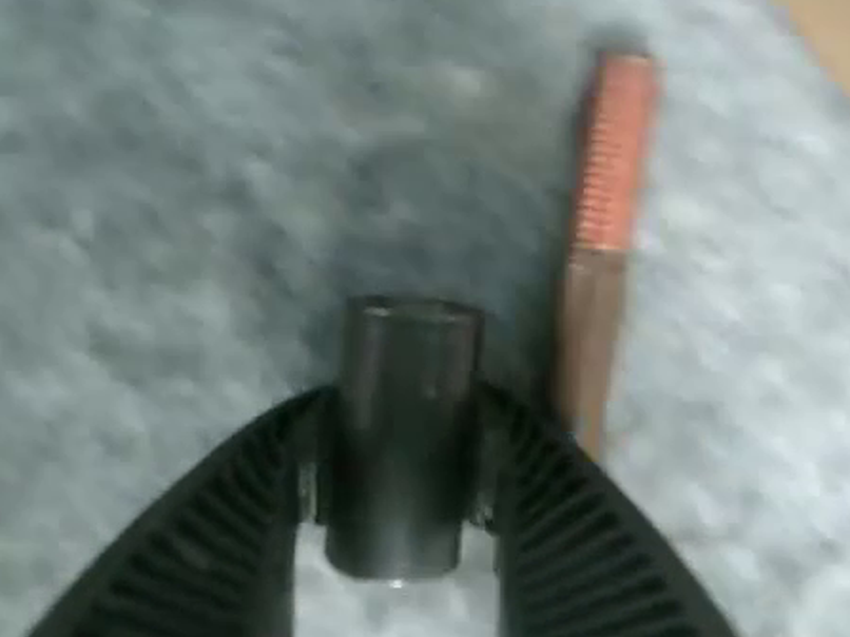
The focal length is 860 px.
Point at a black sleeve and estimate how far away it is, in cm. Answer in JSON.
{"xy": [404, 364], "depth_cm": 10.6}
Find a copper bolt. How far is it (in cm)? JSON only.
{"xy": [599, 227], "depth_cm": 11.8}
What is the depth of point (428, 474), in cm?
10.8
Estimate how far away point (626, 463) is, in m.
0.13
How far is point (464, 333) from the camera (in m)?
0.11
